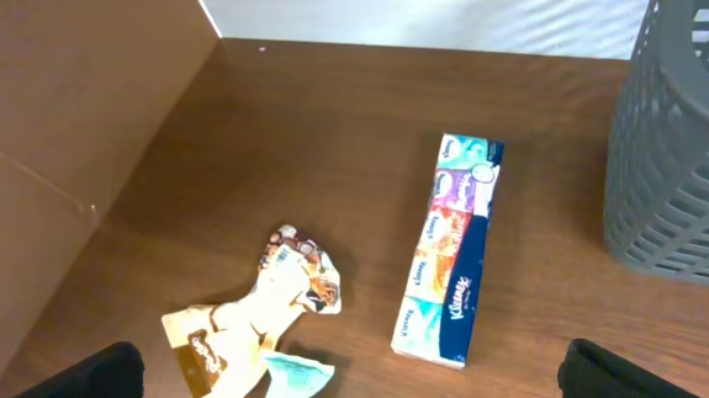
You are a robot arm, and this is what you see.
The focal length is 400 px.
> Approaching the long tissue pack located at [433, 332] to sweep it apart from the teal packet located at [301, 375]: come at it from the right or left, in camera terms?
left
> From the camera's view, which side of the long tissue pack faces away from the teal packet located at [301, 375], left or right, so a sideways reach there won't hit the teal packet located at [301, 375]?
right
